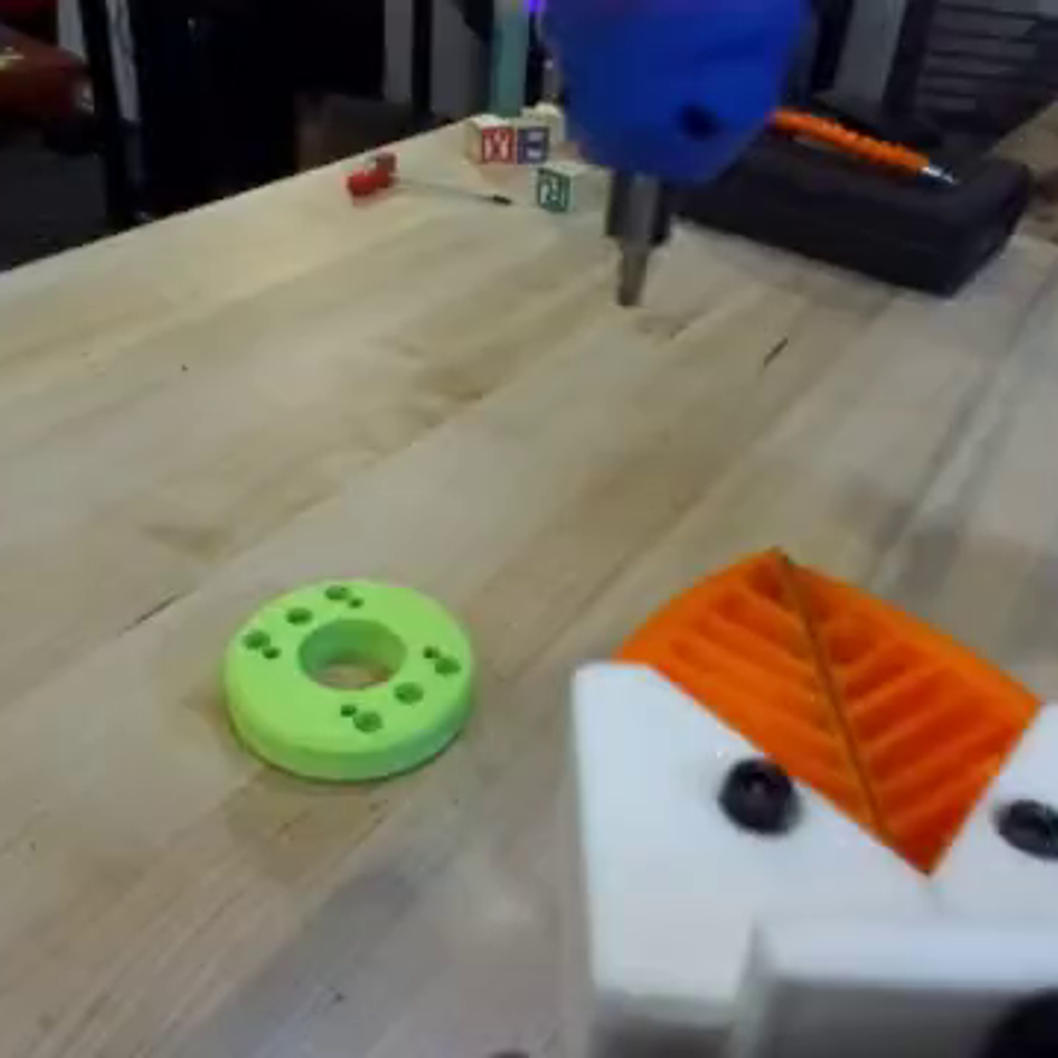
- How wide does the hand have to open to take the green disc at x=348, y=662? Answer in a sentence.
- To grasp the green disc at x=348, y=662, the gripper must open about 9 centimetres.
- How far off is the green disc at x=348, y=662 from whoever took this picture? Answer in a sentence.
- The green disc at x=348, y=662 lies at roughly 40 centimetres from the camera.
